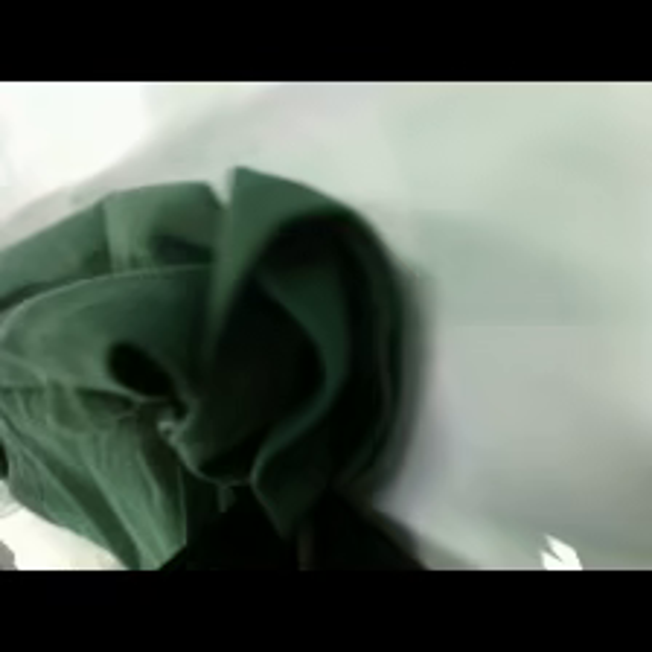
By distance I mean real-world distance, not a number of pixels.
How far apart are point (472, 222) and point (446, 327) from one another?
2.2cm

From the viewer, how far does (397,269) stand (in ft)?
0.422

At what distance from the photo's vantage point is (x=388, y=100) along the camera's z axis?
0.374 ft

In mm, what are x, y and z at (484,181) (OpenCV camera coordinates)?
(32, -29, 107)

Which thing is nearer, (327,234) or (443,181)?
(443,181)

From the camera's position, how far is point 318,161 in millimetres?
133

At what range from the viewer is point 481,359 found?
0.406 ft

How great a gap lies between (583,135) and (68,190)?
0.607 ft

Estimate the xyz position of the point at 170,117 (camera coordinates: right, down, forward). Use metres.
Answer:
(-0.028, -0.062, 0.169)

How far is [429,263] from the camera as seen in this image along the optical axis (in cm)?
12.3

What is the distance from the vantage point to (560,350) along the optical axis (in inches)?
4.34

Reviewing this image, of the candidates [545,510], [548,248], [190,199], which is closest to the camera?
[548,248]

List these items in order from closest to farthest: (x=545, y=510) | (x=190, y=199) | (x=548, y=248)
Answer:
1. (x=548, y=248)
2. (x=545, y=510)
3. (x=190, y=199)

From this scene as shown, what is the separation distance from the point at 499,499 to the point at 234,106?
10.1 centimetres

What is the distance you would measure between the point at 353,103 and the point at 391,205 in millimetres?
19

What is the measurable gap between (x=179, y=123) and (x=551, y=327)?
105 millimetres

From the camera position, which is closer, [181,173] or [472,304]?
[472,304]

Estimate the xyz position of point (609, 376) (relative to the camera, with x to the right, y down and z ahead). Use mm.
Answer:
(51, 2, 105)

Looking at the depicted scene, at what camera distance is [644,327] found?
9.8cm

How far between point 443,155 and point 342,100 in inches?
0.94

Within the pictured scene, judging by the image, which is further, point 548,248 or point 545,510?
point 545,510

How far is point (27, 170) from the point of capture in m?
0.255

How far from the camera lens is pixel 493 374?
12.3cm
